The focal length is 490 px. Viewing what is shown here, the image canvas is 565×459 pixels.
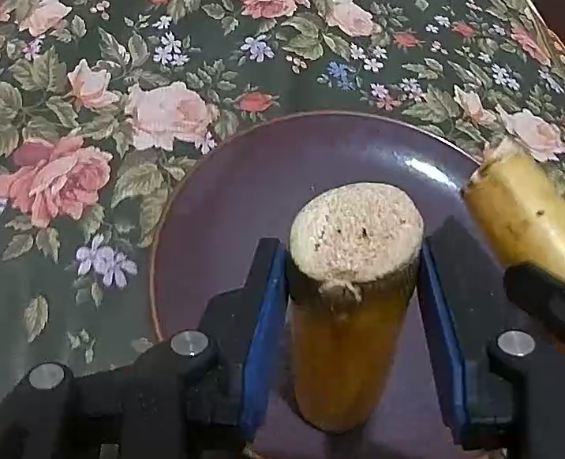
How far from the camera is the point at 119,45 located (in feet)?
0.96

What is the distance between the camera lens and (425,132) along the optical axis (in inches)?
10.44

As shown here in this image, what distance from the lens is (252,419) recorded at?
79 millimetres

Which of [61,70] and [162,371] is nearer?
[162,371]

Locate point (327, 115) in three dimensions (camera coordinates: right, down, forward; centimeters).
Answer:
(2.5, -6.3, 26.1)

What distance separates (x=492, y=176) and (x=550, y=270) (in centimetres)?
4.3

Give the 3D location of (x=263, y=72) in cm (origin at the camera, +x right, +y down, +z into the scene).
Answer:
(-1.4, -10.2, 30.5)

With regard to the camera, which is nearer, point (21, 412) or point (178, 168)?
point (21, 412)

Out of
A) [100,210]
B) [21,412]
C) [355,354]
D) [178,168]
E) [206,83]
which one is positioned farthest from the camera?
[206,83]

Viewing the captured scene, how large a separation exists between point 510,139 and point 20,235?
1.014 ft

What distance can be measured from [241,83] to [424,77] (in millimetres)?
132

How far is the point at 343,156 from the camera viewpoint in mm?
256

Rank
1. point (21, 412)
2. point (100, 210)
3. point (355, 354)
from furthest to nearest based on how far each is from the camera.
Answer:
point (100, 210) > point (355, 354) > point (21, 412)

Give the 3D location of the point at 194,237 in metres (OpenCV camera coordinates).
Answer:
(-0.040, 0.005, 0.218)

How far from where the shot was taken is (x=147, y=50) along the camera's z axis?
296mm

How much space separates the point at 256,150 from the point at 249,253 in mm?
55

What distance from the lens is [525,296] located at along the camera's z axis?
0.16m

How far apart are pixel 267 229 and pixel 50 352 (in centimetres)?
11.7

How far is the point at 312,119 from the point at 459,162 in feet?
0.28

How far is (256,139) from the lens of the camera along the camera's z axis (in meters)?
0.25

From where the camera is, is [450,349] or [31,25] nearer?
[450,349]

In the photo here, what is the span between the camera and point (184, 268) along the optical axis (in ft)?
0.69

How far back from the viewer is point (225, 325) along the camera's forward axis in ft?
0.31
